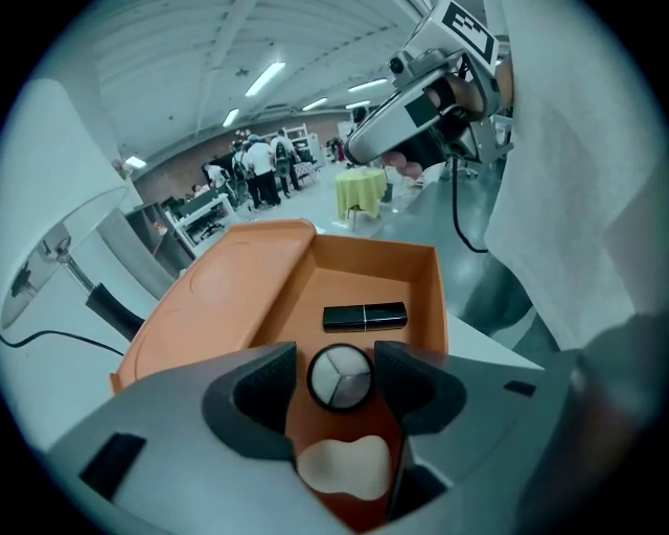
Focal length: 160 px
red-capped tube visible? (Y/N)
N
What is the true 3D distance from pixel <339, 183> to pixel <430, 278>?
189.4 cm
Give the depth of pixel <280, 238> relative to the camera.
16.7 cm
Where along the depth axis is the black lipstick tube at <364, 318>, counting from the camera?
13.3 cm
